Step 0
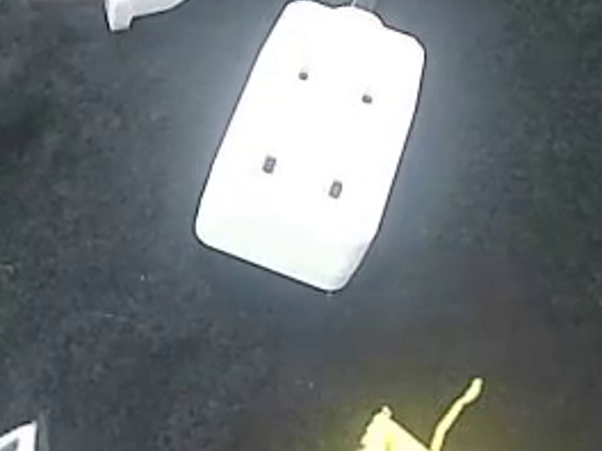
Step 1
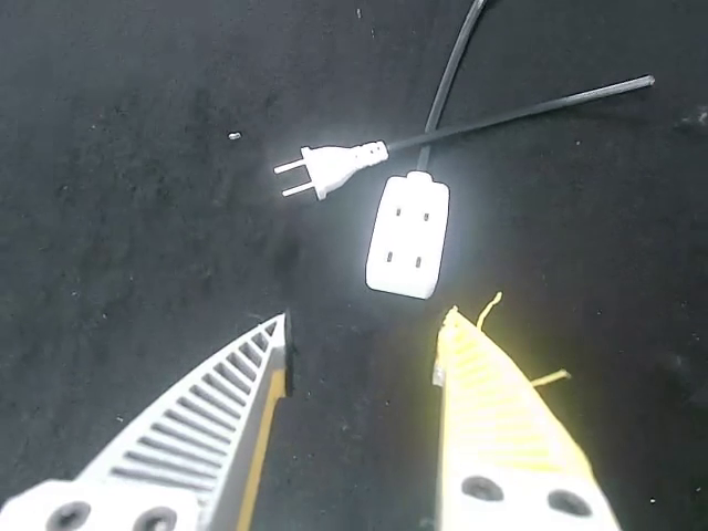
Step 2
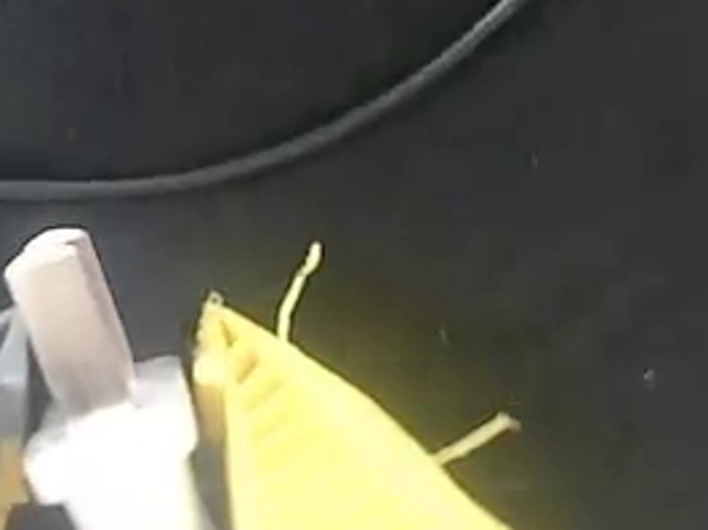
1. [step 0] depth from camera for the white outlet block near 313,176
17.8 cm
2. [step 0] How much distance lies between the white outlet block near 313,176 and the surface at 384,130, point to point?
1.6 cm
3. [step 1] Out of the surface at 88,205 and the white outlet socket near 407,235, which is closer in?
The white outlet socket near 407,235
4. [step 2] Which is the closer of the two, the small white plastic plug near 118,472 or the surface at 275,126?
The small white plastic plug near 118,472
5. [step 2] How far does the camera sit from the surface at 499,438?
18.8 cm
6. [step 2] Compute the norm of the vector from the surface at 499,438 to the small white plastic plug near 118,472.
8.1 cm
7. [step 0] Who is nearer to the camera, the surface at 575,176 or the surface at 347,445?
The surface at 347,445
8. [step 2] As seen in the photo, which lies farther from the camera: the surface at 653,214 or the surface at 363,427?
The surface at 653,214
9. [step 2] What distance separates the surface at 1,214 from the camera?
16.2 cm
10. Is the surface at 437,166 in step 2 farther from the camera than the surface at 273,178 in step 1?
No
